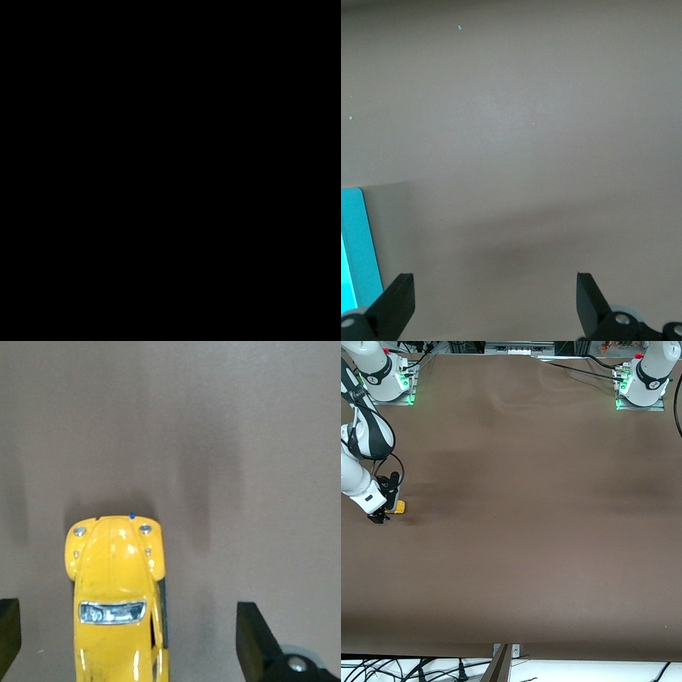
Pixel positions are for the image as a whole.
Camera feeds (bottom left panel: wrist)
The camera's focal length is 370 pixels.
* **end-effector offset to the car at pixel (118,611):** left: 0.2 inches, down: 0.1 inches, forward: 0.0 inches
